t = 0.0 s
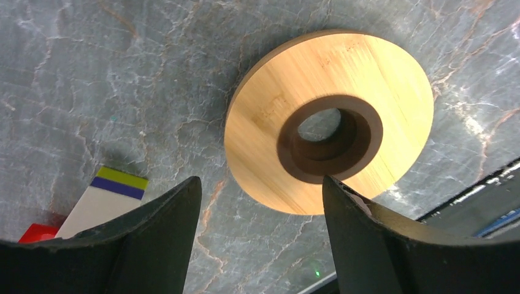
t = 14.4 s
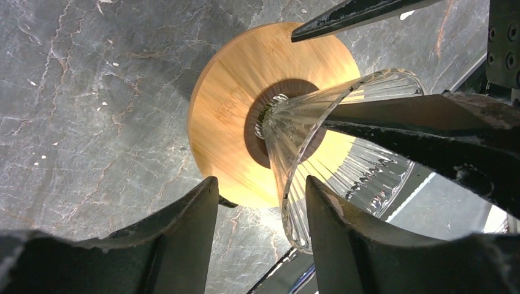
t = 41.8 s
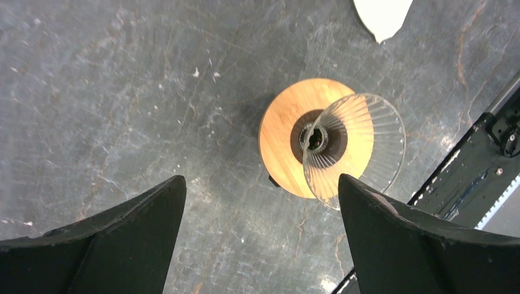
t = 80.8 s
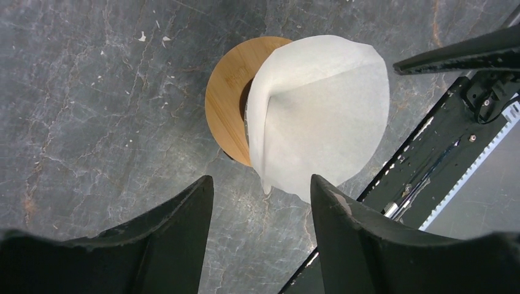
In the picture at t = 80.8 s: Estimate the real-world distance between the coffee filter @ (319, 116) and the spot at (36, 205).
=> About 0.333 meters.
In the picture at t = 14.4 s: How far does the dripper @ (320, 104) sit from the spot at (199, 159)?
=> I get 0.073 meters.
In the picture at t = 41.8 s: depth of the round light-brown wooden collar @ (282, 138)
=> 0.257 meters from the camera.
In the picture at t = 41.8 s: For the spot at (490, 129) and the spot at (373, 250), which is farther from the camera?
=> The spot at (490, 129), I'd say.
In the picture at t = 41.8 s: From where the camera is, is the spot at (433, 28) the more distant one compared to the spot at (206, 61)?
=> Yes.
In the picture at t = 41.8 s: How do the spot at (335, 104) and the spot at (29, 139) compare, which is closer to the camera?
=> The spot at (335, 104) is nearer the lens.
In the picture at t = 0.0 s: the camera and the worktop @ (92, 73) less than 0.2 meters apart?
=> Yes.
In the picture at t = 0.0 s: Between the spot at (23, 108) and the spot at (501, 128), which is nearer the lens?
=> The spot at (23, 108) is in front.
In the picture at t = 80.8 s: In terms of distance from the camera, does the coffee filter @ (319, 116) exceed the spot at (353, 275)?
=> Yes.
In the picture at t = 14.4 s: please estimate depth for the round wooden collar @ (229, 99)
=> That's 0.141 meters.
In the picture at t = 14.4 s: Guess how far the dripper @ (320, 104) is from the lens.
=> 0.115 meters, roughly.
